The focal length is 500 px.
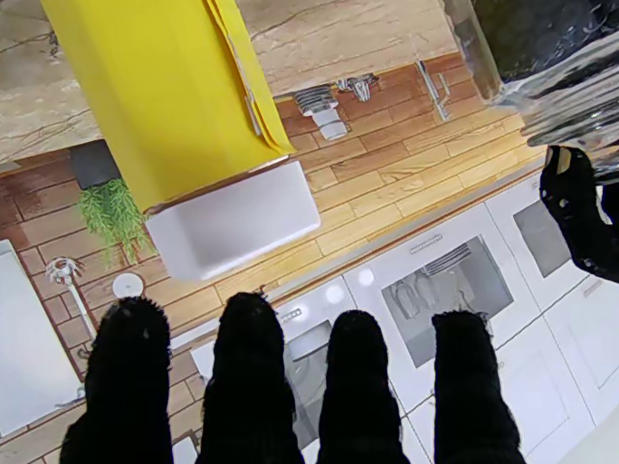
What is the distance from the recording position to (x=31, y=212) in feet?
1.77

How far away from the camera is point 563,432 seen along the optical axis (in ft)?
2.47

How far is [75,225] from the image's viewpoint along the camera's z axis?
552 millimetres

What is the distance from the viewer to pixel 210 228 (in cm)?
19.4

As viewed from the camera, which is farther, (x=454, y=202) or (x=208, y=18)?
(x=454, y=202)

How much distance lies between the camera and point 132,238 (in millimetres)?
572

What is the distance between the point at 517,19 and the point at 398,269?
1.700 feet

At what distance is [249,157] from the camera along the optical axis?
19.5cm

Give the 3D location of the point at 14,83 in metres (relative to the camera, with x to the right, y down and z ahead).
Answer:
(-0.168, -0.084, 0.295)

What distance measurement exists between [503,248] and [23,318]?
2.253ft

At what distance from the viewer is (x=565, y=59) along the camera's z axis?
20.7 cm

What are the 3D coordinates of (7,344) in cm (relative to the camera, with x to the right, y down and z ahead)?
(-29.7, 11.1, 49.9)

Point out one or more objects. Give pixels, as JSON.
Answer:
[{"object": "glass jar", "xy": [593, 12]}, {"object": "white cap", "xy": [128, 285]}]

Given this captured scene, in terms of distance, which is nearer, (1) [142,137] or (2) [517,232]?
(1) [142,137]

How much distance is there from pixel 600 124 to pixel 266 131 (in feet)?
0.49

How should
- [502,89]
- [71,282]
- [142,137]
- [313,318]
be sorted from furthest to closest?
[313,318], [71,282], [502,89], [142,137]

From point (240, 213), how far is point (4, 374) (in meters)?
0.42

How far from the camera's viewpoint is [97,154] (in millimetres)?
583
